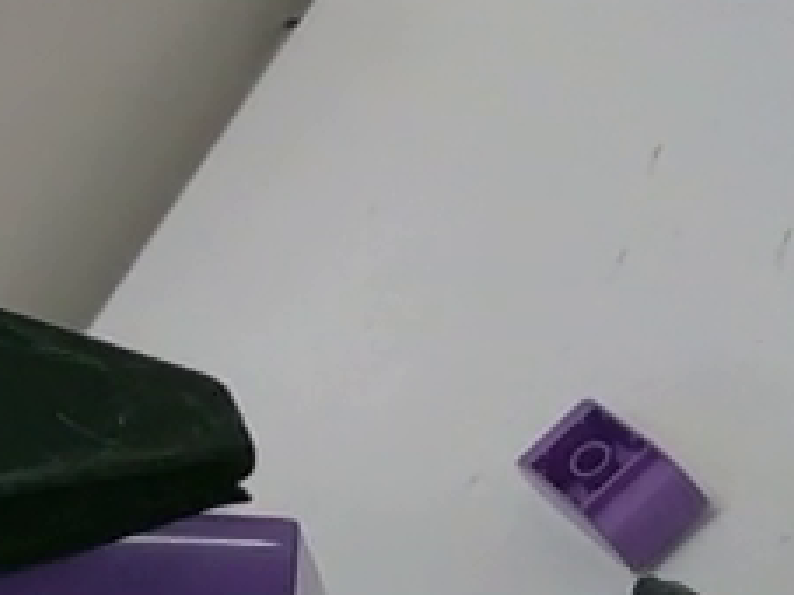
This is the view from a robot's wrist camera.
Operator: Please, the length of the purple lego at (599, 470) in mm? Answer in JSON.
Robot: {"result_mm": 55}
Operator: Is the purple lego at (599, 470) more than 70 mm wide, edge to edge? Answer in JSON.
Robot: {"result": false}
